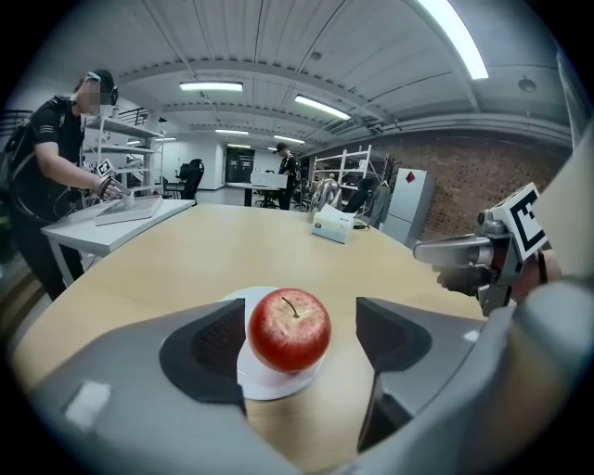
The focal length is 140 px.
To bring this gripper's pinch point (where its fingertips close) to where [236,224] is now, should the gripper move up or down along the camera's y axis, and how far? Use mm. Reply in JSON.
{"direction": "up", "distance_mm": 84}

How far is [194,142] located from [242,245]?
21.366ft

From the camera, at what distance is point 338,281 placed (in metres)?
0.275

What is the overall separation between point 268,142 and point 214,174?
93.38 inches

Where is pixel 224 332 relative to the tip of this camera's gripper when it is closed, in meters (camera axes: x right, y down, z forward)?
(-0.048, 0.000, -0.050)

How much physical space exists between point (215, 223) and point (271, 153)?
15.984ft

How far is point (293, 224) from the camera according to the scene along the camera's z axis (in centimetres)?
58.6

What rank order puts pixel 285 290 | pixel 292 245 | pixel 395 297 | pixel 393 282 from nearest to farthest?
pixel 285 290, pixel 395 297, pixel 393 282, pixel 292 245

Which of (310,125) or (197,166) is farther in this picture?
(310,125)

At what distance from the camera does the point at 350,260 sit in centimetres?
36.7

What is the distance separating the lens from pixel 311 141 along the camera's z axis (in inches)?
183.85

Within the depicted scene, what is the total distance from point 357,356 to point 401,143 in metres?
3.696

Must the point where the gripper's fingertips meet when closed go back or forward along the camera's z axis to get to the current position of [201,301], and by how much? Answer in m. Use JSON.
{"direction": "forward", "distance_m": 0.060}

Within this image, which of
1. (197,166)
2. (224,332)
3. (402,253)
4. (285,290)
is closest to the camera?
(224,332)

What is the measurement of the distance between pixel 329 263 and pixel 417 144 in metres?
3.337

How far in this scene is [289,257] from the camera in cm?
33.5

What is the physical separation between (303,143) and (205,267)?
5532 mm

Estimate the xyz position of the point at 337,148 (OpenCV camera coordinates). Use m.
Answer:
(1.332, -2.950, 4.433)

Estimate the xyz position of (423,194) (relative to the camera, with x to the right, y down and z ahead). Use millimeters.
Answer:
(1912, -588, 1707)

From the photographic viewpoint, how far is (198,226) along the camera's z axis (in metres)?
0.402

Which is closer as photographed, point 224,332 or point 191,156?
point 224,332

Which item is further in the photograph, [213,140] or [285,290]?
[213,140]

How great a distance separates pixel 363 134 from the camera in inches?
126.75

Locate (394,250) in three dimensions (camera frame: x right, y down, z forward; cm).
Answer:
(37.6, 7.0, 49.0)

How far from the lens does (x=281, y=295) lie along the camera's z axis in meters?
0.122

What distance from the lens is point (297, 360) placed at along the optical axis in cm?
8.3

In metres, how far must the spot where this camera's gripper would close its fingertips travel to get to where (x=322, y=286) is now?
0.158
